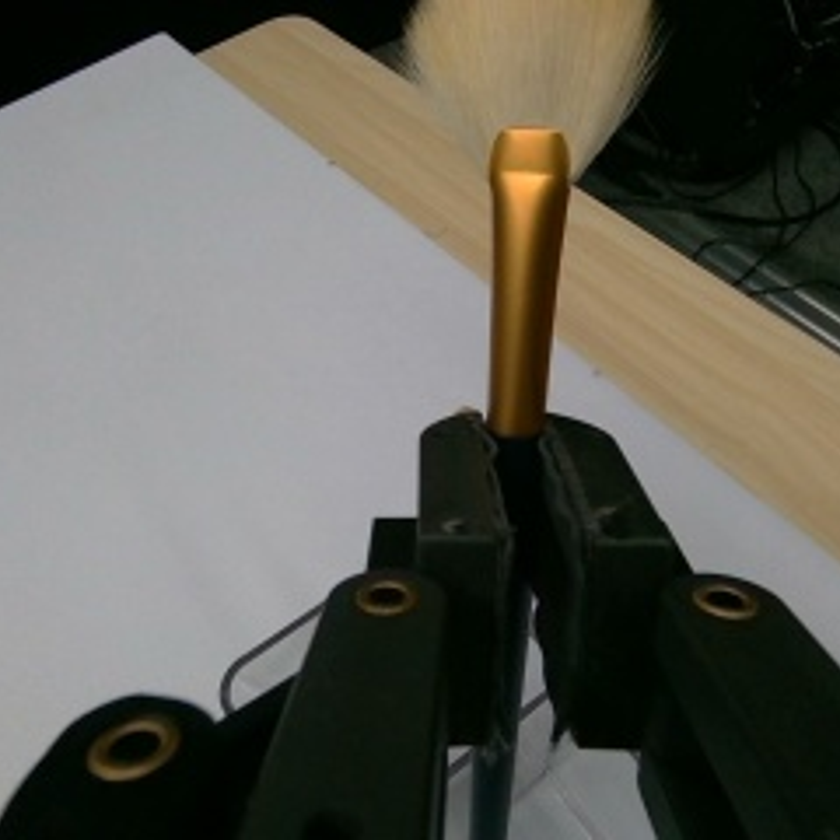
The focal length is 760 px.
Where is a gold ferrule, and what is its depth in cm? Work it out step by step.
Pixel: (530, 152)
Edge pixels: (526, 436), (530, 131)
Size in the image = √((530 - 526)² + (436 - 131)²) = 305 px
Physical size ≈ 3.7 cm
Distance = focal length × physical size / size in the image = 760 × 3.7 / 305 = 9.2 cm
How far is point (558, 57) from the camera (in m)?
0.085
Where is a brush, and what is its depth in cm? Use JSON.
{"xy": [530, 68], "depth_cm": 8.5}
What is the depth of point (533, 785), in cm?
23.2
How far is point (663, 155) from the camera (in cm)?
141.4
